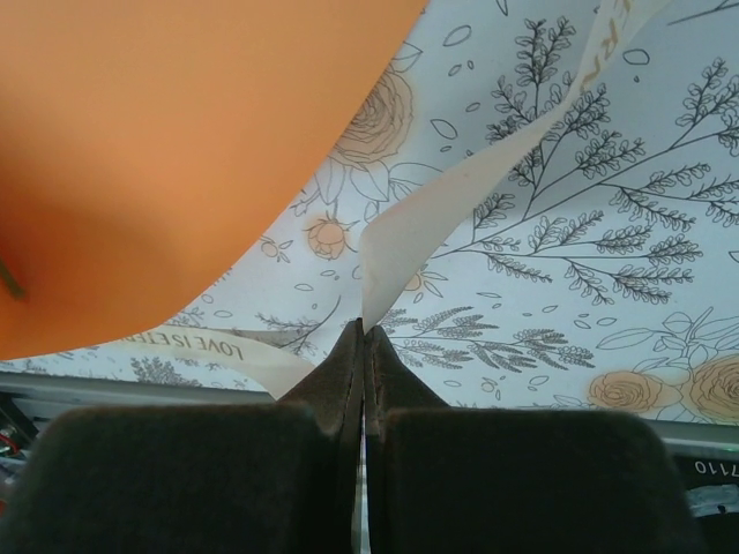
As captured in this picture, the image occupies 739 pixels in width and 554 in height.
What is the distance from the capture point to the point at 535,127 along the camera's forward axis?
13.9 centimetres

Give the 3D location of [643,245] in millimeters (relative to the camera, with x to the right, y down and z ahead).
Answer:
(93, -10, 154)

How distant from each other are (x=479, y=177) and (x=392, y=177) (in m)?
0.04

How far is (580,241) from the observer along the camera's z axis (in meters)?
0.16

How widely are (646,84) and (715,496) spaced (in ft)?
0.58

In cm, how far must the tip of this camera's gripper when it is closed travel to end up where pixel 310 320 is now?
7.8

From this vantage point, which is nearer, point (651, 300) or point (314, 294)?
point (651, 300)

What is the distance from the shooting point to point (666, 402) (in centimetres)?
18.8

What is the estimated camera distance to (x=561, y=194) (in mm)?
152

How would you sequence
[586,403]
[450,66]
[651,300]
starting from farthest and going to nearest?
[586,403], [651,300], [450,66]

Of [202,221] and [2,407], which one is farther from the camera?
[2,407]

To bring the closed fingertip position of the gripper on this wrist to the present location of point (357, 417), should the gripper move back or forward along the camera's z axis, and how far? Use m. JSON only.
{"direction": "back", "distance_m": 0.074}

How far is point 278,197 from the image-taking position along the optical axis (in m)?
0.18

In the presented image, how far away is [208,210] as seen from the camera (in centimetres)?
20.0

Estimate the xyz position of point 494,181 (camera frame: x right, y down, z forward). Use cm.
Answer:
(3.9, -3.0, 14.4)

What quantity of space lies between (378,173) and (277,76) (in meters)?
0.05

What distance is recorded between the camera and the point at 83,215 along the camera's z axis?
225 millimetres

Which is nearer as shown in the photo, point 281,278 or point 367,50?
point 367,50

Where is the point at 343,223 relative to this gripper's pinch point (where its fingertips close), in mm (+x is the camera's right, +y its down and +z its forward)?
(-10, -40, 35)

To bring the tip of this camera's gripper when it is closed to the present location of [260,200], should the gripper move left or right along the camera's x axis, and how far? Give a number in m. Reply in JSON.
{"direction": "left", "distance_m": 0.045}

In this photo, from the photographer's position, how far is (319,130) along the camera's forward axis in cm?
16.4

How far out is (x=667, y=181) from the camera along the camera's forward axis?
0.459 feet

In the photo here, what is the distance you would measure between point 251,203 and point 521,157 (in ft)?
0.36

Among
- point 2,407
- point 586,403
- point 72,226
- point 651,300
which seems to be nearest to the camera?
point 651,300

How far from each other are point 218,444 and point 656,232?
0.525 ft

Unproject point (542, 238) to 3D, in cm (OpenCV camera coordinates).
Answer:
(6.1, -1.3, 16.3)

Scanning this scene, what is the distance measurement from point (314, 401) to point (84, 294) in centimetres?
23.4
